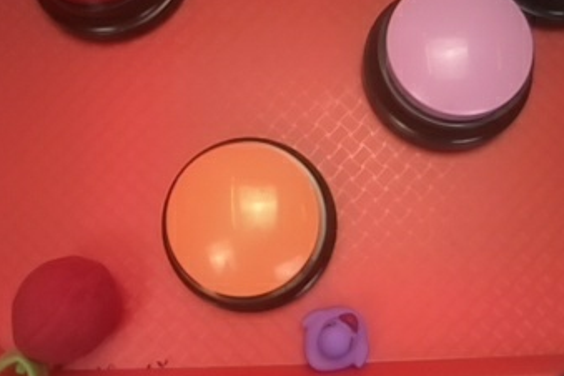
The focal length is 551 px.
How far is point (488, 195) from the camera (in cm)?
29.0
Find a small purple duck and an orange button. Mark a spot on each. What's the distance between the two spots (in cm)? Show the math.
Small purple duck: at (331, 340), depth ≈ 26.6 cm
Orange button: at (247, 222), depth ≈ 25.4 cm
Gap in the image plane ≈ 6.8 cm
Depth gap = 26.6 - 25.4 = 1.2 cm
Total distance = sqrt(gap in the image plane^2 + depth gap^2) = sqrt(6.8^2 + 1.2^2) = 6.9 cm
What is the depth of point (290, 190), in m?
0.26
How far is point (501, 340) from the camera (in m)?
0.28
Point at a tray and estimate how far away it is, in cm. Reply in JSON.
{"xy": [562, 308], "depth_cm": 28.6}
